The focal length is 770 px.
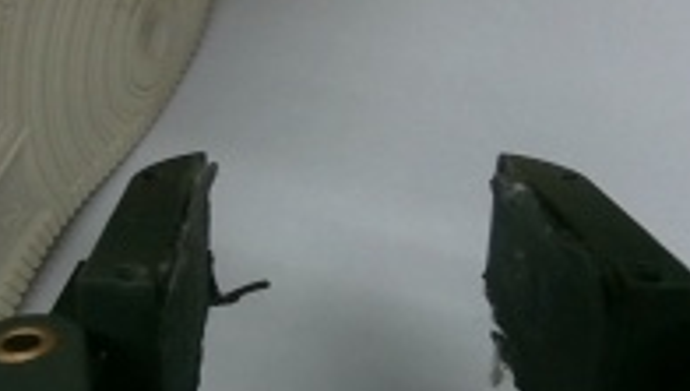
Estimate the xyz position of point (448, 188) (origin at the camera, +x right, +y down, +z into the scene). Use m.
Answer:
(0.022, -0.002, 0.171)

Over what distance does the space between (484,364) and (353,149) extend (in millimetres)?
56

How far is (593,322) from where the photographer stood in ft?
0.25

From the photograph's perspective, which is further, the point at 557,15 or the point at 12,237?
the point at 557,15

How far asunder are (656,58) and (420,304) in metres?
0.09

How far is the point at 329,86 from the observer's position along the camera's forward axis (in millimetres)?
187

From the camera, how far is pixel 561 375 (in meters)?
0.08

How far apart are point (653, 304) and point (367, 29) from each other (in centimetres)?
13.7

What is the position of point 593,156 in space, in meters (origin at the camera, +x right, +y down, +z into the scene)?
(0.055, -0.009, 0.176)

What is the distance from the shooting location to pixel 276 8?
0.659ft

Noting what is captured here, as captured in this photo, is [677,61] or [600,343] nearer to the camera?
[600,343]

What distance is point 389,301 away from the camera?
0.514ft

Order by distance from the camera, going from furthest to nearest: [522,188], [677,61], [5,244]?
[677,61] → [5,244] → [522,188]

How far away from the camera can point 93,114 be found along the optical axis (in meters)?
0.15

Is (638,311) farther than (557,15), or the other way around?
(557,15)

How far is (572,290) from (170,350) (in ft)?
0.13

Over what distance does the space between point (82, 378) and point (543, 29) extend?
0.532ft

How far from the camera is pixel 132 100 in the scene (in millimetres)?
164

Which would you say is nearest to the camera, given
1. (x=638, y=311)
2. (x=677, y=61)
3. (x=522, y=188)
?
(x=638, y=311)

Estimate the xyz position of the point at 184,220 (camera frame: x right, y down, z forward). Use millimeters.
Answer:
(-18, 3, 84)

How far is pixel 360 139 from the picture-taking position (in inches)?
7.01

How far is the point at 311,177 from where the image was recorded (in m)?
0.17

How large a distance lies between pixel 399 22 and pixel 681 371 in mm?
138
